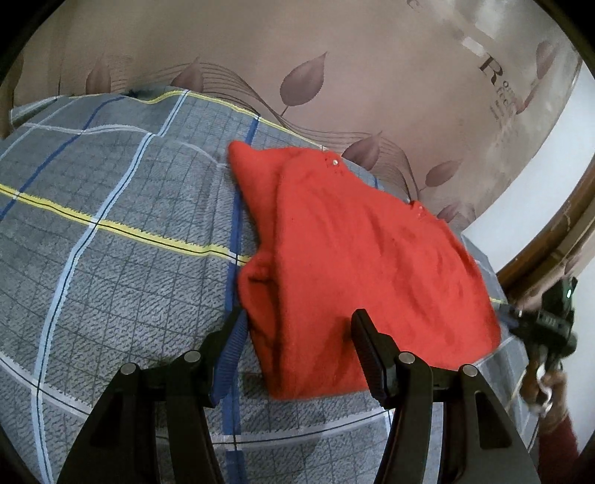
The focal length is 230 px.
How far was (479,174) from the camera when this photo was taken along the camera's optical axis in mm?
349

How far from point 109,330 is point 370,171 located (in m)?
0.400

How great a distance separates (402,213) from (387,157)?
0.127 meters

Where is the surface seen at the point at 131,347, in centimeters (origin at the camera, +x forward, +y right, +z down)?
(8.3, -8.1, 4.7)

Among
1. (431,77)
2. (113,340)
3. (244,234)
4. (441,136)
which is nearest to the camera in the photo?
(113,340)

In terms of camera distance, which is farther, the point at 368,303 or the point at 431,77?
the point at 431,77

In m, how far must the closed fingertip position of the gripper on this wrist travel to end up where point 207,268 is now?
0.060

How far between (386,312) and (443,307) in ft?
0.339

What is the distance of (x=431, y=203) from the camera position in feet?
1.373

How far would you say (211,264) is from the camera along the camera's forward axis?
0.135 meters

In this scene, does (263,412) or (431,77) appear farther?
(431,77)

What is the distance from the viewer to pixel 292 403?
105 millimetres

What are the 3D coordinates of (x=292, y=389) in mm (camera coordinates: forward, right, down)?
(93, -2, 64)

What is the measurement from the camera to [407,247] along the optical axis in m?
0.216

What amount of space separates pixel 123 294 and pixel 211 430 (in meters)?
0.082

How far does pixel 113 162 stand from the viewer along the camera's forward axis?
13.9cm

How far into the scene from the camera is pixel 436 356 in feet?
0.551

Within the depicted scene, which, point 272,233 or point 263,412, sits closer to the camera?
point 263,412

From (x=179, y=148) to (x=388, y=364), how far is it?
230 millimetres

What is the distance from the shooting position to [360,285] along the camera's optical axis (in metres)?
0.153

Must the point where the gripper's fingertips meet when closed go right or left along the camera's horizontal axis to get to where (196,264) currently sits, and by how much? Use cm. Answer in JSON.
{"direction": "left", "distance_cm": 6.1}

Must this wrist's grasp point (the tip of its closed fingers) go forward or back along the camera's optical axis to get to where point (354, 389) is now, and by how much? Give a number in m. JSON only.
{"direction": "back", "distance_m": 0.019}

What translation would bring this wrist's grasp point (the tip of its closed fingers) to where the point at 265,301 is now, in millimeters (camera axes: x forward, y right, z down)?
(-5, -18, -7)

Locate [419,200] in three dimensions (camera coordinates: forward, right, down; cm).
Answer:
(41.2, 24.8, -10.3)

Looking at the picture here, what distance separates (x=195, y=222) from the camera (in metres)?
0.148

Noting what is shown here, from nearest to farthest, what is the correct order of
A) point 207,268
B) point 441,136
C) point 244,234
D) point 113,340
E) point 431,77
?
point 113,340 → point 207,268 → point 244,234 → point 431,77 → point 441,136

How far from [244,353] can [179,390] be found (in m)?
0.057
